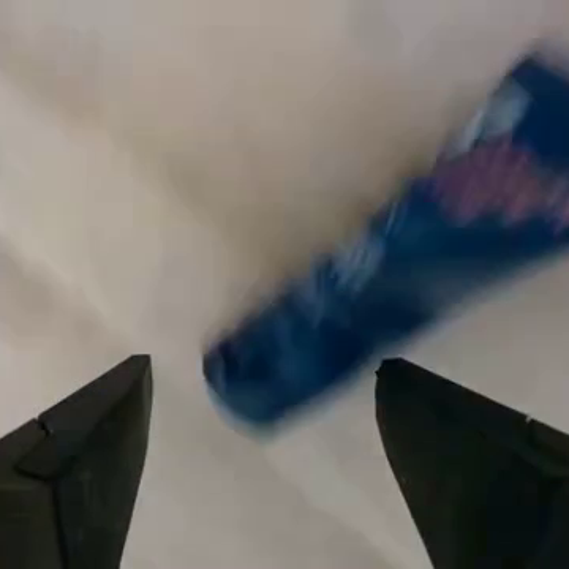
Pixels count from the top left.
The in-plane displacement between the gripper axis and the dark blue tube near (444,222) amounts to 0.034 m to the right and 0.034 m up.
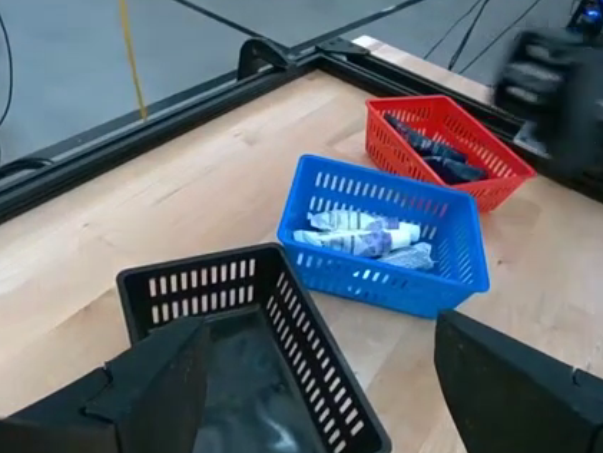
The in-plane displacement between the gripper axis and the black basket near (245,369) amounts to 0.032 m to the left and 0.129 m down.
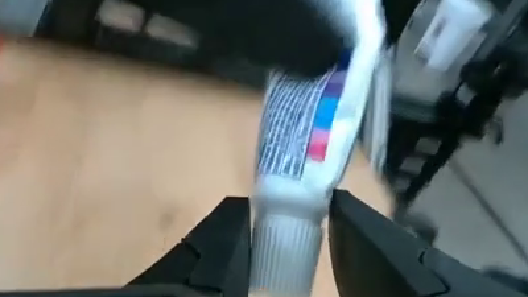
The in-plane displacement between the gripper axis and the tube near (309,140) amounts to 0.004 m to the right and 0.017 m up.
